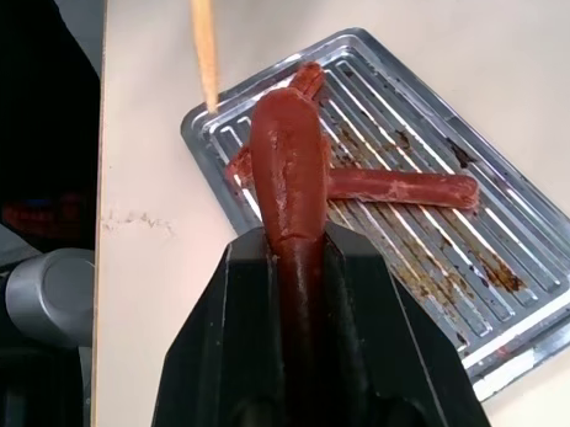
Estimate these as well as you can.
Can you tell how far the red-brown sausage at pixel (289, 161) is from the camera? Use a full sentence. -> The range from the camera to the red-brown sausage at pixel (289, 161) is 0.09 meters.
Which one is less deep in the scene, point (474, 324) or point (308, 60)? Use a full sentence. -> In this photo, of point (474, 324) and point (308, 60), the one closer to the camera is point (474, 324).
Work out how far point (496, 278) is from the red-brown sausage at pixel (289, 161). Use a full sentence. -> As the crow flies, point (496, 278) to the red-brown sausage at pixel (289, 161) is 0.18 meters.
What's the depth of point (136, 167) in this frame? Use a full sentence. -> From the viewpoint of this photo, point (136, 167) is 0.31 meters away.
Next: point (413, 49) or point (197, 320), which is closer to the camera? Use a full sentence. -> Comparing point (413, 49) with point (197, 320), the nearer to the camera is point (197, 320).
